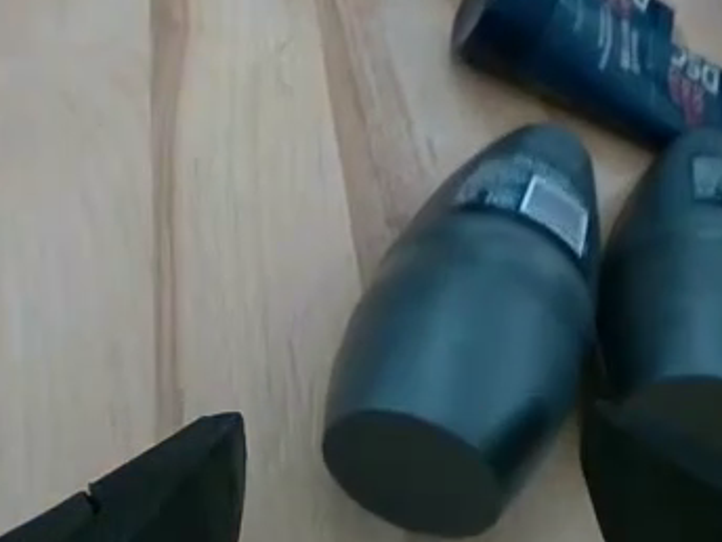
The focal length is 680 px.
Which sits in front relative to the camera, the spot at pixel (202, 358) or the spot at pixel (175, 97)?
the spot at pixel (202, 358)
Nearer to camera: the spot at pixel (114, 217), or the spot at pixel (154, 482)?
the spot at pixel (154, 482)
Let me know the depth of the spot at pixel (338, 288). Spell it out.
six inches
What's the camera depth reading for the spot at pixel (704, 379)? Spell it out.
five inches
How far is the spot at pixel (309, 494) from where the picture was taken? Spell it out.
five inches
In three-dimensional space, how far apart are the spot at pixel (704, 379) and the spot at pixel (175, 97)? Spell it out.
five inches
